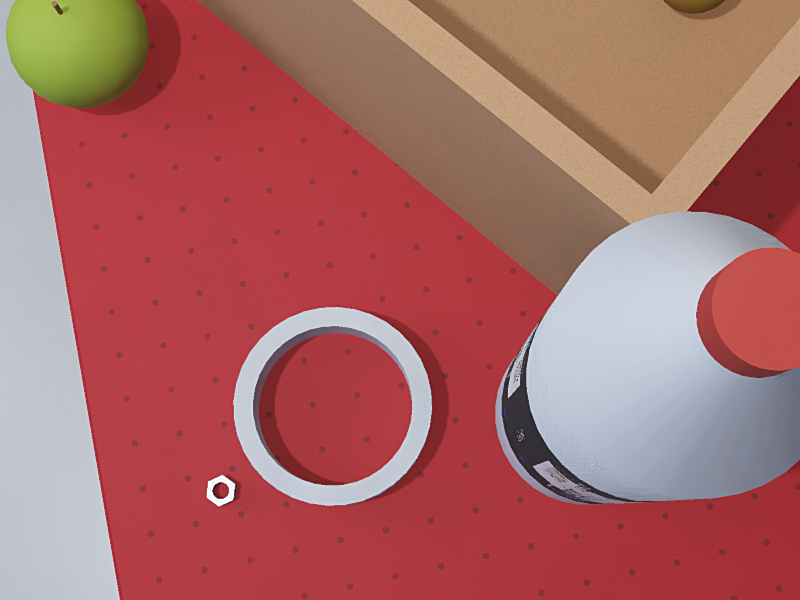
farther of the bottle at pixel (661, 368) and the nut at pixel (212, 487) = nut
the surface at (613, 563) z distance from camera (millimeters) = 582
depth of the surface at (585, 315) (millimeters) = 354
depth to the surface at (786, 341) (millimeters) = 287
